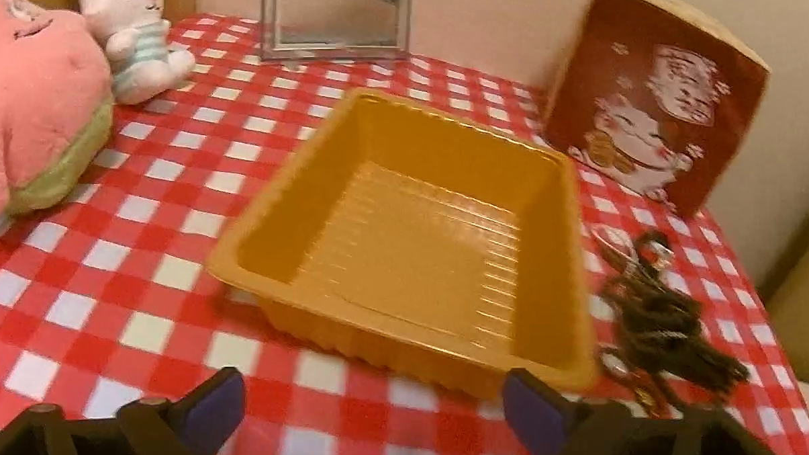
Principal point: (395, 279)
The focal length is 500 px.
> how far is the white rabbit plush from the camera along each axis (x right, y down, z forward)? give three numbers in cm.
-23.9, -24.0, 38.7
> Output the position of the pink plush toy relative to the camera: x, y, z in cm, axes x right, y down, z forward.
-22.8, -10.2, 25.7
